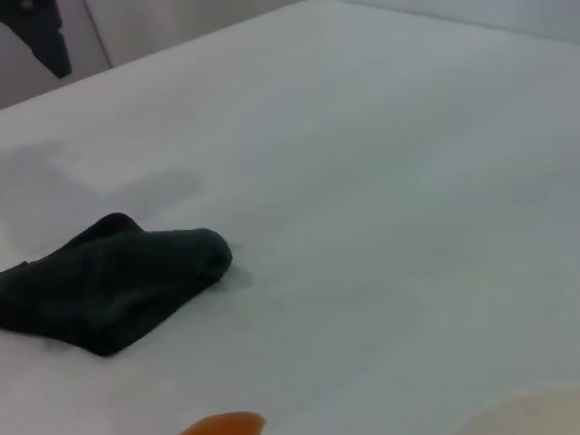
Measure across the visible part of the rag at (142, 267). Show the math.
Actual span ≈ 10.6 cm
Edges: (20, 332), (211, 231)
Span in pixels = √((211 − 20)² + (332 − 231)²) = 216 px
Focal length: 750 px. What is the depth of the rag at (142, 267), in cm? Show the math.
Distance from the camera = focal length × actual span ÷ span in pixels = 750 × 10.6 ÷ 216 = 36.8 cm
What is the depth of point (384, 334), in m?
0.337
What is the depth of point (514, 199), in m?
0.419
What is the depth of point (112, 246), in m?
0.380
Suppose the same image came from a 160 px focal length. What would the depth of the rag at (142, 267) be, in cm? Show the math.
Distance from the camera = focal length × actual span ÷ span in pixels = 160 × 10.6 ÷ 216 = 7.9 cm
